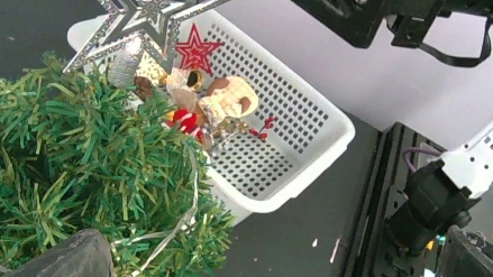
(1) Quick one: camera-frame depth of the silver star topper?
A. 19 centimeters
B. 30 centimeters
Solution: A
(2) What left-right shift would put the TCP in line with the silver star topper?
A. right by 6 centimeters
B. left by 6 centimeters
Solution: B
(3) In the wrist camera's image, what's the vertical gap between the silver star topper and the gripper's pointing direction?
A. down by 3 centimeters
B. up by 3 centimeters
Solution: B
